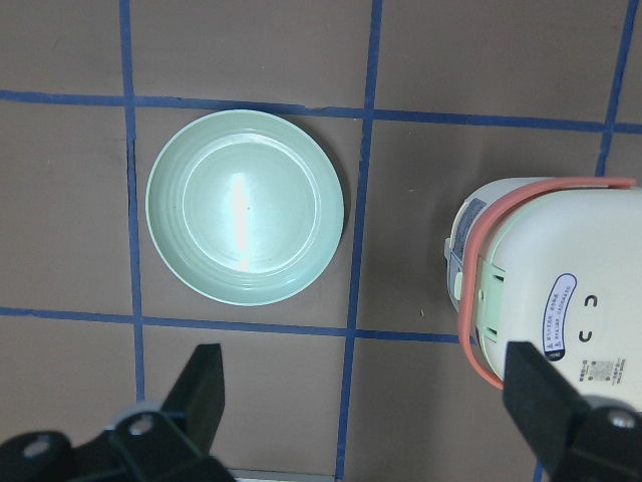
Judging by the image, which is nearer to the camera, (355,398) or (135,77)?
(135,77)

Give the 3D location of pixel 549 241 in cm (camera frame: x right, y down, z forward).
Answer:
(14.8, 0.1, 30.7)

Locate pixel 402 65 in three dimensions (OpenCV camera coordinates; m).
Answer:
(0.077, -0.174, 0.464)

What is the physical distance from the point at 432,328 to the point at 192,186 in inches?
11.84

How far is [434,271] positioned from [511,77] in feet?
0.691

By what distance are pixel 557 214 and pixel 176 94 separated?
0.372 meters

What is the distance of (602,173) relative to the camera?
477 millimetres

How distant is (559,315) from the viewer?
0.309 meters

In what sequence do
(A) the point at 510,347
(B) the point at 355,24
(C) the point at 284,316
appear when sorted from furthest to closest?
(C) the point at 284,316, (B) the point at 355,24, (A) the point at 510,347

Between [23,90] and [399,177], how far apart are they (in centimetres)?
39.8

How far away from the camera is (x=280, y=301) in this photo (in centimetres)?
50.9

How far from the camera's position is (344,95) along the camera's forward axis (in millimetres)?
470

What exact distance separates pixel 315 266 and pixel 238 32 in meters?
0.249

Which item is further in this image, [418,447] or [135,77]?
[418,447]

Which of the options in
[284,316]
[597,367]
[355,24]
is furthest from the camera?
[284,316]

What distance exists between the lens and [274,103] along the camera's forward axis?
18.60 inches

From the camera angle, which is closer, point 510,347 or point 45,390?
point 510,347

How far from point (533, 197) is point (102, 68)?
0.426 metres

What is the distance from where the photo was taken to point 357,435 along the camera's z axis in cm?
53.4

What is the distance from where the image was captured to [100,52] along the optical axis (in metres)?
0.468

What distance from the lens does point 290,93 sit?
1.543 feet

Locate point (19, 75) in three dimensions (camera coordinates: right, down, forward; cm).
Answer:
(-31.4, -16.8, 47.3)

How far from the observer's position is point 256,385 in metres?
0.526
